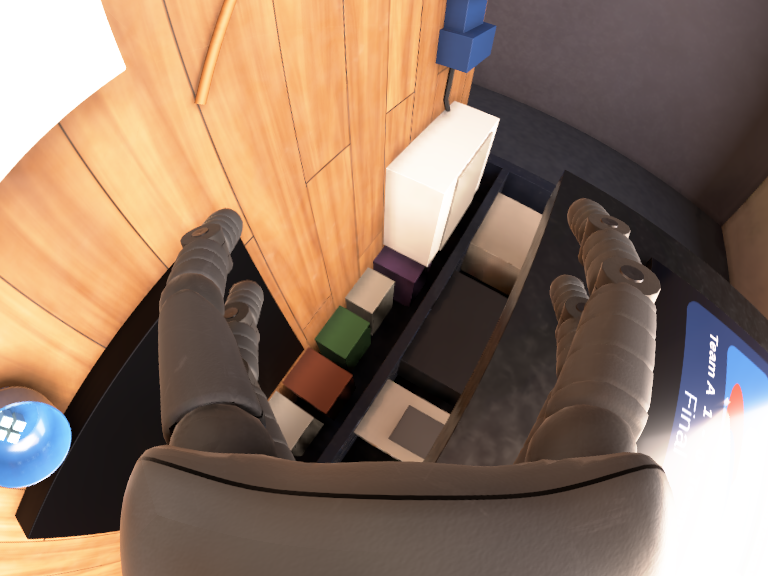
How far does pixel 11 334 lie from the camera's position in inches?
6.32

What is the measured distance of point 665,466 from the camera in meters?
0.355

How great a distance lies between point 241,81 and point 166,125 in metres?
0.096

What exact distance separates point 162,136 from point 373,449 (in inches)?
37.01

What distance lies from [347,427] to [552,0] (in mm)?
2477

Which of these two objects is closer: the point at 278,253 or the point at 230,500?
the point at 230,500

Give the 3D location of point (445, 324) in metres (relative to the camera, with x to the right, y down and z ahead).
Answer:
(0.167, 0.099, 0.898)

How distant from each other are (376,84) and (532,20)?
1.985m

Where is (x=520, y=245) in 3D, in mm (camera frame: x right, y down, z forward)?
(448, -139, 1034)

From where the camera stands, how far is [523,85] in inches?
77.85

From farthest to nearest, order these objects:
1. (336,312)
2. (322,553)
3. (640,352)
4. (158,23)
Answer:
(336,312) > (158,23) > (640,352) > (322,553)

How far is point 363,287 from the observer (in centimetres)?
94.7

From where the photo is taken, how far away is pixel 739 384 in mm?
408

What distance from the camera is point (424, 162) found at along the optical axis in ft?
2.443

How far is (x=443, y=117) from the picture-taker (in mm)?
845

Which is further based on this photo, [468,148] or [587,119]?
[587,119]

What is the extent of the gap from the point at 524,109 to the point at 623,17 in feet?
3.372

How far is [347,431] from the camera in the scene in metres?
0.739

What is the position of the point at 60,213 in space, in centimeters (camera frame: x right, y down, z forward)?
(-26.6, -6.1, 17.9)

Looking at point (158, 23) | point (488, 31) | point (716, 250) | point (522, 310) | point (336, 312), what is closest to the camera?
point (158, 23)

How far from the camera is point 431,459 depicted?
0.443m

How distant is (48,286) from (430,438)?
2.568 feet

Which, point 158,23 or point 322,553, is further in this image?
point 158,23
